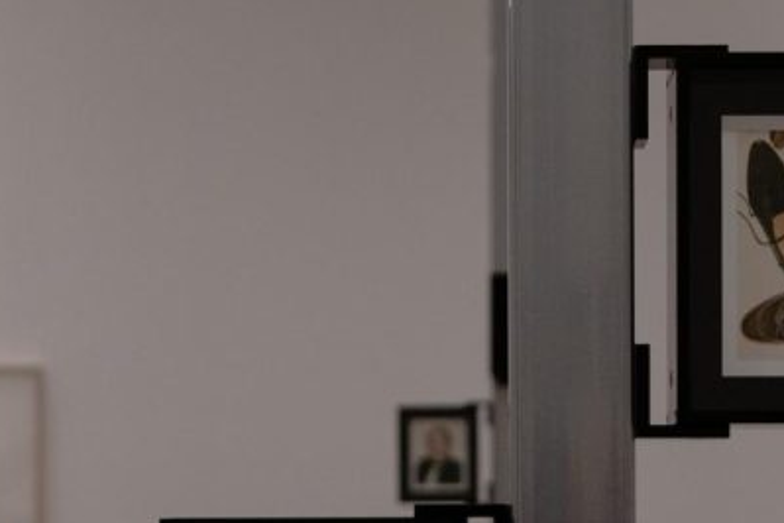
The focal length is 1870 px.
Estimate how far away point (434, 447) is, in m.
5.98
